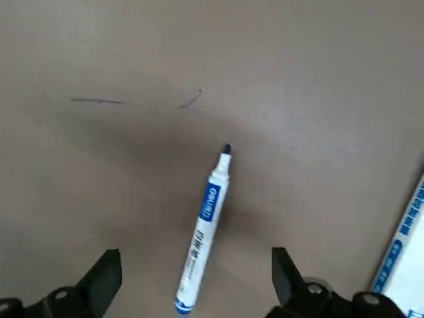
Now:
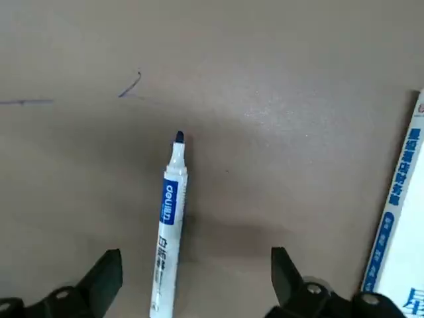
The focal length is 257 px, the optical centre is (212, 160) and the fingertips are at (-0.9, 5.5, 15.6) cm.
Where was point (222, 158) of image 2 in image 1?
[260, 171]
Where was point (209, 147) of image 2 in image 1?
[250, 160]
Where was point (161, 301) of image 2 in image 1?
[189, 285]
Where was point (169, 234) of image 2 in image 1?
[206, 230]
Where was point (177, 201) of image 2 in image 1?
[217, 203]
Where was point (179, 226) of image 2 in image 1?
[216, 223]
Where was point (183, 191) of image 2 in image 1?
[223, 195]
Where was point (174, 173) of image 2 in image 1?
[218, 179]
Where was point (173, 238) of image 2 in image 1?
[209, 233]
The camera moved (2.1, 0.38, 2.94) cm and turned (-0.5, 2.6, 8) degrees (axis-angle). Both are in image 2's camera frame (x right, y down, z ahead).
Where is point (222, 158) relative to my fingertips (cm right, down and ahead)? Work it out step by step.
In image 1: (260, 171)
Lens distortion: small
Corrected for the turn = (260, 171) rotated by (0.5, -2.6, -8) degrees = (249, 163)
Shift in x = 249 - 222 = 27 px
Pixels from centre = 249 - 212 = 37 px
Depth = (focal length * move right - pixels from centre * move ahead) / shift = (257 * 2.1 - 37 * 2.94) / 27 = (539.7 - 108.78) / 27 = 430.92 / 27 = 16.0 cm
Right of the camera = (x - centre x) * depth / focal length = (222 - 212) * 16.0 / 257 = 0.6 cm
Down from the camera = (y - centre y) * depth / focal length = (158 - 160) * 16.0 / 257 = -0.1 cm
From the fingertips = (right, down, depth) - fingertips = (0.6, -0.1, 16.0) - (-0.9, 5.5, 15.6) = (1.5, -5.6, 0.4) cm
If I closed now, would that point be between the fingertips? no
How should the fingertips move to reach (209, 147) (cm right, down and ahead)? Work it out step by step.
In image 1: (250, 160)
Lens distortion: small
Corrected for the turn = (250, 160) rotated by (0.5, -2.6, -8) degrees = (238, 153)
Shift in x = 238 - 209 = 29 px
Pixels from centre = 238 - 212 = 26 px
Depth = (focal length * move right - pixels from centre * move ahead) / shift = (257 * 2.1 - 26 * 2.94) / 29 = (539.7 - 76.44) / 29 = 463.26 / 29 = 16.0 cm
Right of the camera = (x - centre x) * depth / focal length = (209 - 212) * 16.0 / 257 = -0.2 cm
Down from the camera = (y - centre y) * depth / focal length = (147 - 160) * 16.0 / 257 = -0.8 cm
From the fingertips = (right, down, depth) - fingertips = (-0.2, -0.8, 16.0) - (-0.9, 5.5, 15.6) = (0.7, -6.3, 0.4) cm
If I closed now, would that point be between the fingertips? no
